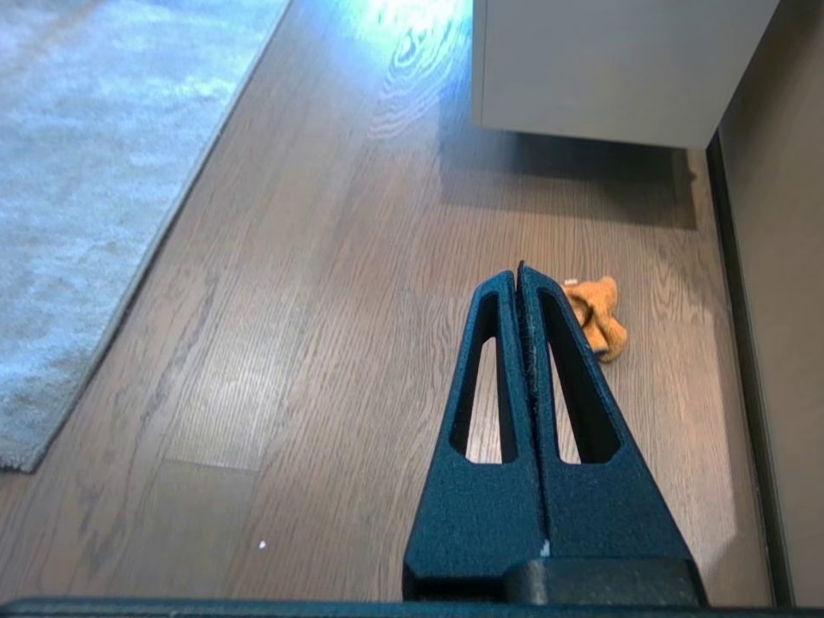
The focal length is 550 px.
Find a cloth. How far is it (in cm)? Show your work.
Pixel: (599, 315)
Endpoints: (587, 281), (620, 353)
Apparent span = √((620 − 587)² + (353 − 281)²) = 79 px
Physical span ≈ 11.4 cm
Depth = focal length × physical span / apparent span = 550 × 11.4 / 79 = 79.4 cm
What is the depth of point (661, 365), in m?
0.802
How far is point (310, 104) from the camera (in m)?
1.080
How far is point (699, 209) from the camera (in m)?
0.970
